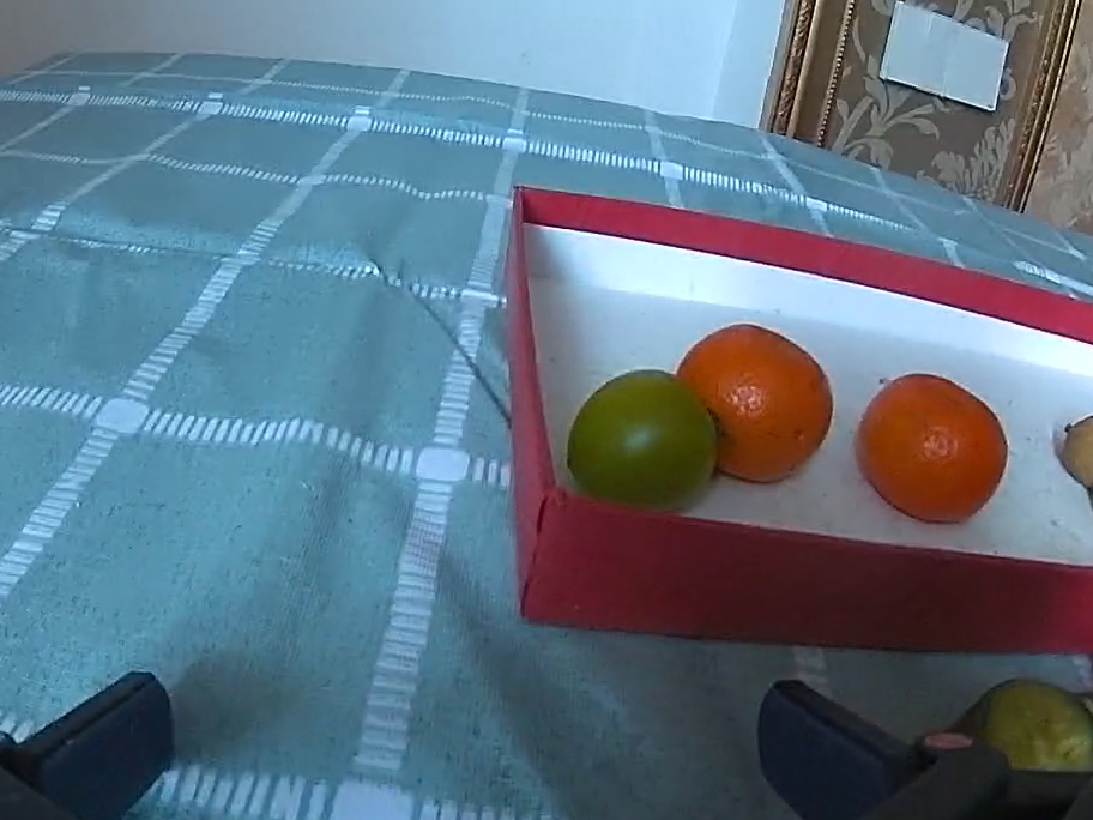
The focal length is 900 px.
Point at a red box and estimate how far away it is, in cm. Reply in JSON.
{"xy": [814, 562], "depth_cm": 17.0}
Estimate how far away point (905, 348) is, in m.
0.32
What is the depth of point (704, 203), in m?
0.45
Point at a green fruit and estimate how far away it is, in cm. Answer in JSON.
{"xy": [641, 444], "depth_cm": 20.0}
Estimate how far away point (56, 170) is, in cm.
37.2
